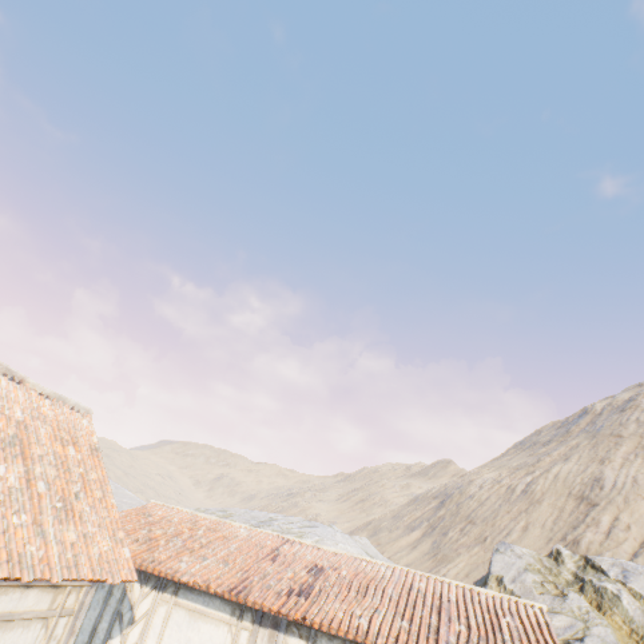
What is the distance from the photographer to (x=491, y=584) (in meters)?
17.9

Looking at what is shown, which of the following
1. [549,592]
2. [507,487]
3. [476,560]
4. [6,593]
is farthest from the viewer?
[507,487]

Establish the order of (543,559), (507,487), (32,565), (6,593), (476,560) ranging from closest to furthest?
(6,593), (32,565), (543,559), (476,560), (507,487)

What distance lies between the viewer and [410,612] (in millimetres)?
9256

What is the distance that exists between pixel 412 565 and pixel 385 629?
142 feet

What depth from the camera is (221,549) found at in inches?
436

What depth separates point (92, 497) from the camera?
27.8 ft

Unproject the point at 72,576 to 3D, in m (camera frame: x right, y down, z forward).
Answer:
(-4.04, 4.15, 6.60)

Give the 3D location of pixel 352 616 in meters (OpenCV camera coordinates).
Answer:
(0.63, 6.23, 8.58)

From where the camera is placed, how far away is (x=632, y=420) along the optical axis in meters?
59.0

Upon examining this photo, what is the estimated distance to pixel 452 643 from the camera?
26.9 feet

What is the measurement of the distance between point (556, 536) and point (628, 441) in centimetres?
2149

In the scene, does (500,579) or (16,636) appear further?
(500,579)

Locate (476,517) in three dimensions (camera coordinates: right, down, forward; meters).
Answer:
(18.73, 24.02, 50.69)

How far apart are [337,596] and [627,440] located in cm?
5953

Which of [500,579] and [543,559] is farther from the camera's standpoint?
[543,559]

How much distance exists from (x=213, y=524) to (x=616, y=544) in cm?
3787

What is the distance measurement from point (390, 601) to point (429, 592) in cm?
146

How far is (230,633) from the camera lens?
921 cm

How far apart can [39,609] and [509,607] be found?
1028 centimetres

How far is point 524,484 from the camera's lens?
54.2 m

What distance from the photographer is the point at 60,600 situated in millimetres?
6547

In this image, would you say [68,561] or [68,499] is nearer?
[68,561]
